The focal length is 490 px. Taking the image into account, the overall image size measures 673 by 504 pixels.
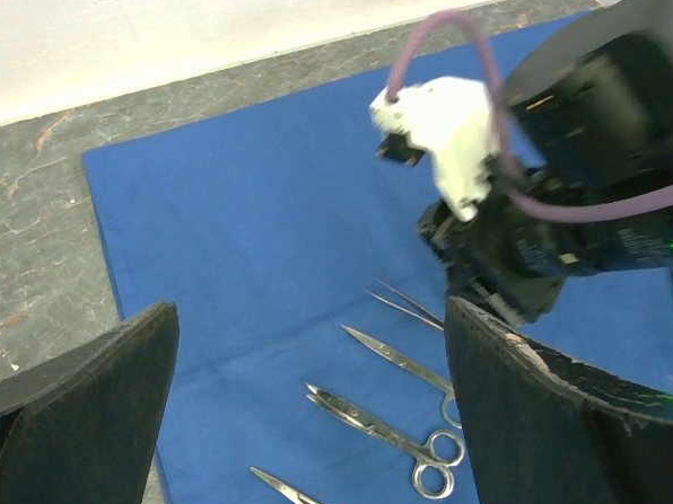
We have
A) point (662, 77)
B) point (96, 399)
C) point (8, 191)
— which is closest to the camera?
point (96, 399)

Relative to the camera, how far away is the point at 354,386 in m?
0.416

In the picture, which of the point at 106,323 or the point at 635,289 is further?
the point at 635,289

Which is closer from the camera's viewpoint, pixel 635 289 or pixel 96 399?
pixel 96 399

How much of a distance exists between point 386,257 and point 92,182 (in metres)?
0.329

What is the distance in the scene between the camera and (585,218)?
0.767 ft

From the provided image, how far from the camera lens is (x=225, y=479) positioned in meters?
0.372

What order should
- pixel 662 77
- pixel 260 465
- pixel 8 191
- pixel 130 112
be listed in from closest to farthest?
pixel 662 77 < pixel 260 465 < pixel 8 191 < pixel 130 112

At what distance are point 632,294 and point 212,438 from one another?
0.406 metres

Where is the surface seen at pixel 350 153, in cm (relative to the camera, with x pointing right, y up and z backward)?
(1.5, 11.2, -55.6)

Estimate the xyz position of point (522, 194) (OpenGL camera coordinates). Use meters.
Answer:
(0.102, 0.032, -0.274)

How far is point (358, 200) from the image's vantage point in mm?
521

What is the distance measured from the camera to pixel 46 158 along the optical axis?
54.4 centimetres

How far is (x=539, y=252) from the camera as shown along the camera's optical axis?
0.271 metres

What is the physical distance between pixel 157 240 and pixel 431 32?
0.484 m

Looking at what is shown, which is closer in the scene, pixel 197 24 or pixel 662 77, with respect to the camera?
pixel 662 77

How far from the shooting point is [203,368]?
0.416 m

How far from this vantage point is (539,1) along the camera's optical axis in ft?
2.445

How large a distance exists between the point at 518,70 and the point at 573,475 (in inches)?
7.17

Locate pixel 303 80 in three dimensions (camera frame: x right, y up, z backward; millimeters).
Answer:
(-44, 222, -628)

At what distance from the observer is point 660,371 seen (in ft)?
1.425

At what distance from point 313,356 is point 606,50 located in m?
0.320

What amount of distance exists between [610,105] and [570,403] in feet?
0.507
